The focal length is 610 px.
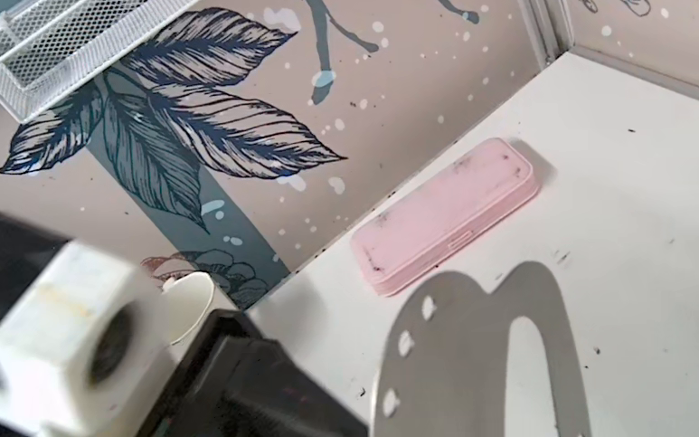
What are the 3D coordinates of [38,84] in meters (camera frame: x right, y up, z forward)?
(-0.272, 0.111, 0.549)

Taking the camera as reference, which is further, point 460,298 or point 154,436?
point 154,436

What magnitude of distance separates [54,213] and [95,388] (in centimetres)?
58.7

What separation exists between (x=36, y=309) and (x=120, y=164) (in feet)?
1.880

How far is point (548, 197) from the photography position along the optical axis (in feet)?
2.022

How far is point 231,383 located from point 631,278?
1.361 feet

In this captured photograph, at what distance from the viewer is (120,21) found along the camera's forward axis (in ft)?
1.867

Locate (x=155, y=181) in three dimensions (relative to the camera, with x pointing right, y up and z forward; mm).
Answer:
(-217, 40, 700)

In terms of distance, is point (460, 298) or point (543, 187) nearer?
point (460, 298)

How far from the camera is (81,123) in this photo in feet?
2.119

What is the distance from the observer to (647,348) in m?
0.466

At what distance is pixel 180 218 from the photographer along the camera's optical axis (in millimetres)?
731

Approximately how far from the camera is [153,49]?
2.106 ft

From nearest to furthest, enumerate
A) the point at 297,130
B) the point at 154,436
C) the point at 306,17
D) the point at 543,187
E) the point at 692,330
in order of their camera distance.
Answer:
the point at 154,436, the point at 692,330, the point at 543,187, the point at 306,17, the point at 297,130

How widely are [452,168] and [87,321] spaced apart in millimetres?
568

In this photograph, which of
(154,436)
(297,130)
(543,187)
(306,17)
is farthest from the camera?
(297,130)

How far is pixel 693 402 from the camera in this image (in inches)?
16.69

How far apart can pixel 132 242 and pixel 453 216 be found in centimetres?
37.1

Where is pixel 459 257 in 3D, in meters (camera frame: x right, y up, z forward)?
(0.115, -0.036, 0.621)

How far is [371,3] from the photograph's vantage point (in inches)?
27.91

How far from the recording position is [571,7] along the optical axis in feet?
2.480

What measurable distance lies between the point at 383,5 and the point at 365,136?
0.152 meters

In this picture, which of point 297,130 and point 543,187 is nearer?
point 543,187
